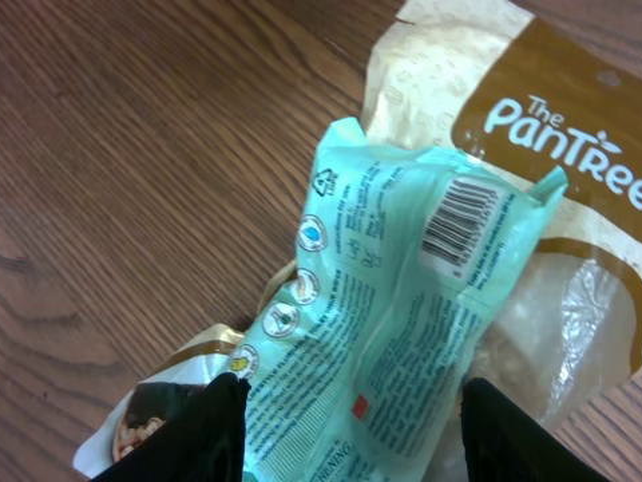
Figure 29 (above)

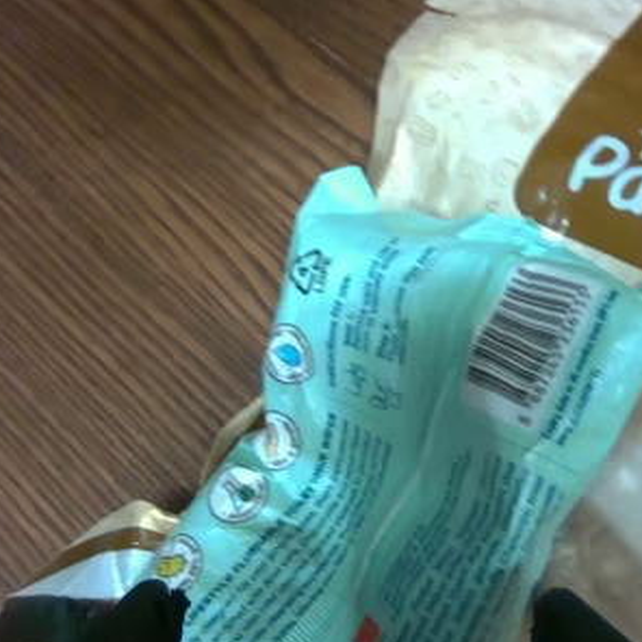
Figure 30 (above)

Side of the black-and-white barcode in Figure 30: right.
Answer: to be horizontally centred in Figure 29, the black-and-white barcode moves left.
